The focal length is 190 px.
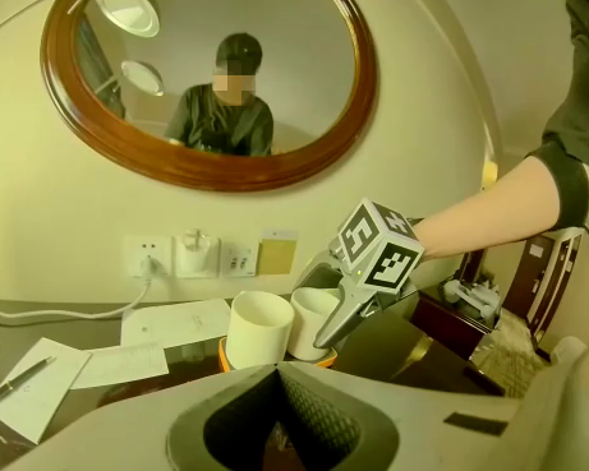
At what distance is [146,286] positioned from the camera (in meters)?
0.294

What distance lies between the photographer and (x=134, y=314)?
0.267 metres

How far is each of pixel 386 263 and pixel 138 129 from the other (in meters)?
0.418

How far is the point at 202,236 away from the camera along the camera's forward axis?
1.079 feet

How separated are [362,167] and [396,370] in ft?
1.744

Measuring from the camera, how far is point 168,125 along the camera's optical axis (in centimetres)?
28.3

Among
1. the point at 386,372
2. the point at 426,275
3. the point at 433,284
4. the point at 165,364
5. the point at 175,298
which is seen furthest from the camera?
the point at 433,284

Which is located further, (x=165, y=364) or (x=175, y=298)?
(x=175, y=298)

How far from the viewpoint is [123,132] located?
0.235 metres

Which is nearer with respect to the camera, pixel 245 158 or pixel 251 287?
pixel 245 158

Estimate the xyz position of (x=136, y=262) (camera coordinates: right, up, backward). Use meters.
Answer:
(-0.306, -0.043, -0.301)

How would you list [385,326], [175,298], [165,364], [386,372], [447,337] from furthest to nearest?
1. [447,337]
2. [385,326]
3. [175,298]
4. [386,372]
5. [165,364]

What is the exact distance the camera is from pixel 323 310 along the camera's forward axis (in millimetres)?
299

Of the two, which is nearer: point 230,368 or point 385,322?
point 230,368

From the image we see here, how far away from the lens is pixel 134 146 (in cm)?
25.1

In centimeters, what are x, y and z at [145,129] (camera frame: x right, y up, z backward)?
(-24.6, 19.3, -26.0)

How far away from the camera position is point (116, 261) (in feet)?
0.920

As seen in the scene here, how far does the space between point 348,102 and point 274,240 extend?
42.0 cm

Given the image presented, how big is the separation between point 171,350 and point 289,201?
39.1 cm

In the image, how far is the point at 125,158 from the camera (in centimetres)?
24.6

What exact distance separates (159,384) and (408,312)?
131.7 cm

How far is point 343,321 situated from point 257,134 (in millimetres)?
372

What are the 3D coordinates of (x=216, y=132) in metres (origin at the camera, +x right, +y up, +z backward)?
(-0.141, 0.200, -0.333)
